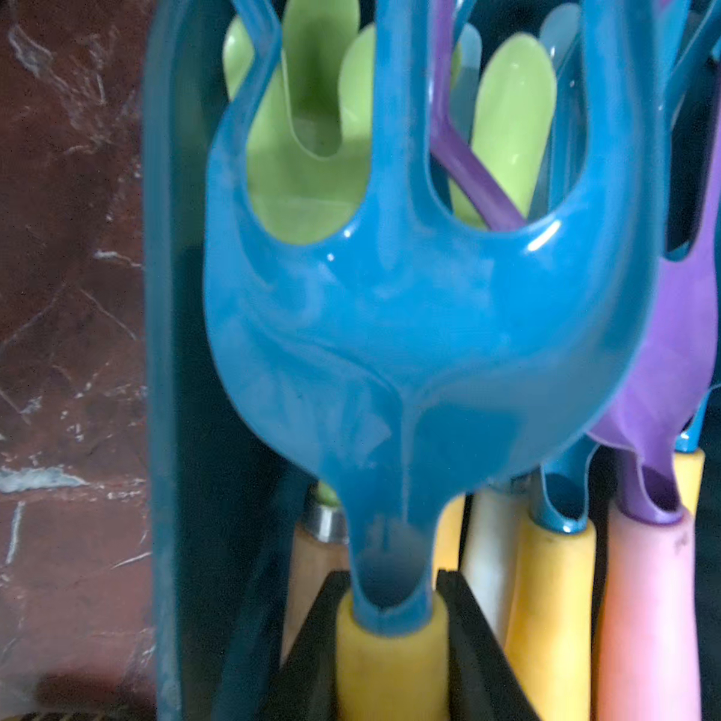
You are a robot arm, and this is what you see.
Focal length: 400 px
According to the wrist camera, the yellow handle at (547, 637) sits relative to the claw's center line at 1.4 cm down.
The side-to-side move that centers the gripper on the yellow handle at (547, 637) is 3.8 cm right.
